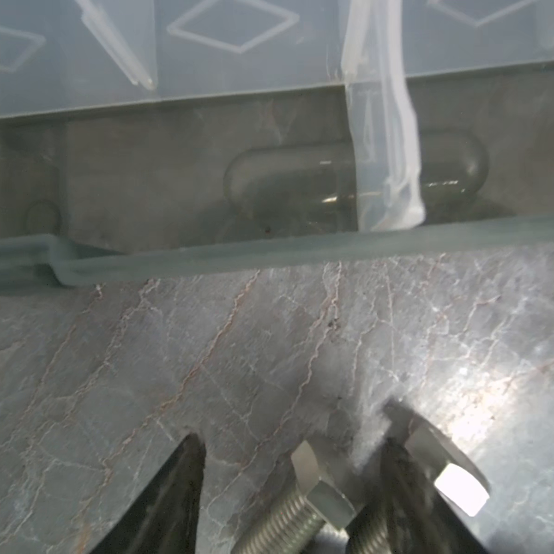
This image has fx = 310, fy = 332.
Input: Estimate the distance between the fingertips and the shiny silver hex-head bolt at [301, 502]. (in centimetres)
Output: 1.5 centimetres
